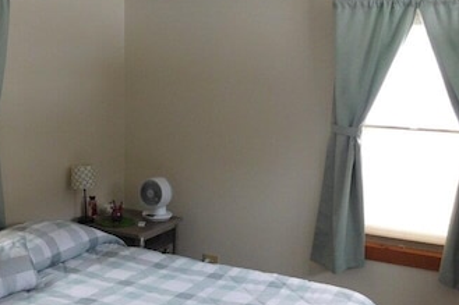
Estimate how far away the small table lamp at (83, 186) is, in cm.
372.7
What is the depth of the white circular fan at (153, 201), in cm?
387.9
